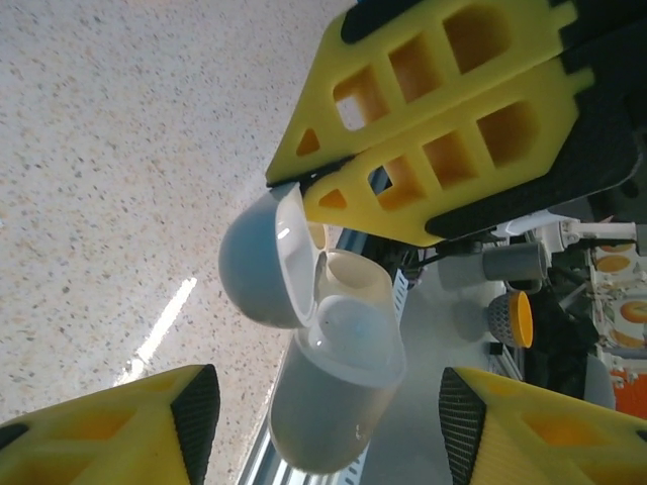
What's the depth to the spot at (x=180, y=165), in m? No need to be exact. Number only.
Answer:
0.30
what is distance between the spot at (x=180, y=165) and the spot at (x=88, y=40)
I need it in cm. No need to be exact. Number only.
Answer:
10
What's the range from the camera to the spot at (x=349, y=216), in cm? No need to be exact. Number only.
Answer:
9
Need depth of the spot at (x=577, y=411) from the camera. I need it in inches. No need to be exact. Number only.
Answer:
3
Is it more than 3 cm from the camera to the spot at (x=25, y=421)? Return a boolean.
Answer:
True
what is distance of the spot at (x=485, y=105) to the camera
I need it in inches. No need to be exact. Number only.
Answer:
3
